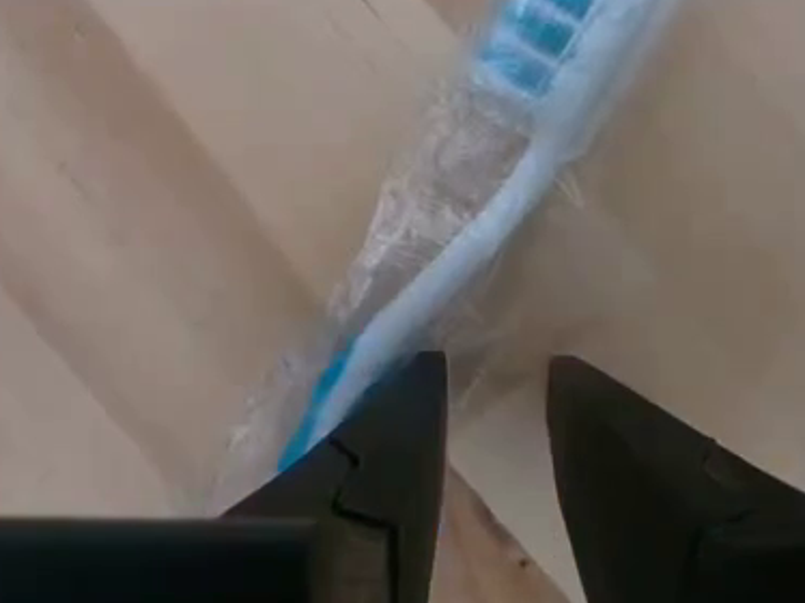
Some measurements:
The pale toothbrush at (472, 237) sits 2.4 centimeters from the gripper's fingertips.
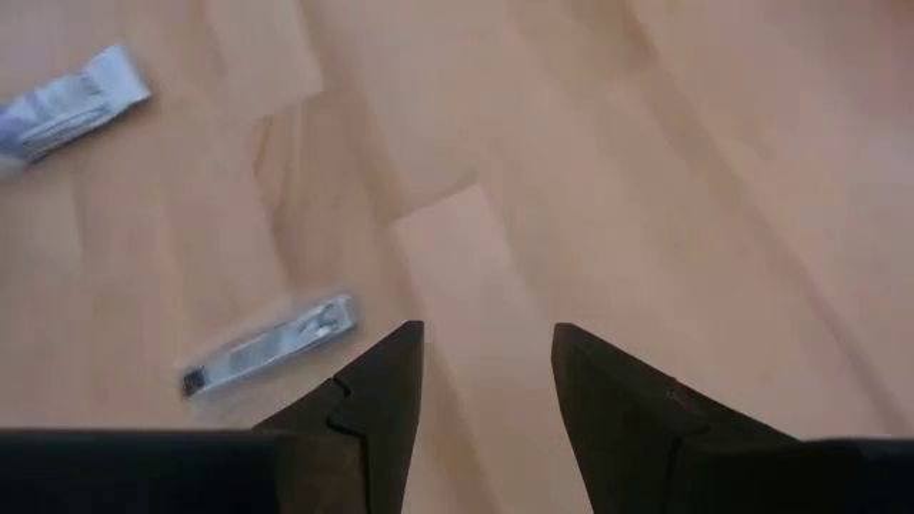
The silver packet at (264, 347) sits 11.5 centimeters from the gripper's fingertips.
